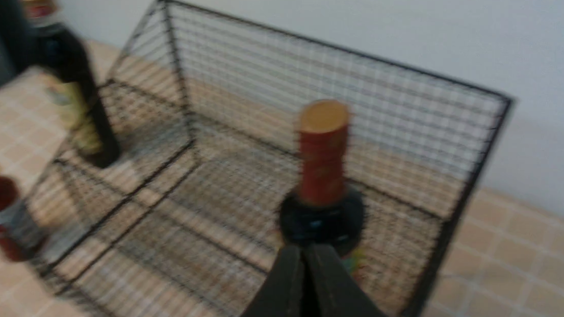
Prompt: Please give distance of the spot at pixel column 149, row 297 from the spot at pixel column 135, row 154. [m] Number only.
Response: 0.258

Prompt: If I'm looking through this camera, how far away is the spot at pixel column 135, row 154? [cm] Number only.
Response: 71.4

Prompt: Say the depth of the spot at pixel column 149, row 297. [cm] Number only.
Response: 53.0

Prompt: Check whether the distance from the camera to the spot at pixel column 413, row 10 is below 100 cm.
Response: yes

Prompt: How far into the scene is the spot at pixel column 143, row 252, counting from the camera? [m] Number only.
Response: 0.577

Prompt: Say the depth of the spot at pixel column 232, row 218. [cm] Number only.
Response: 60.0

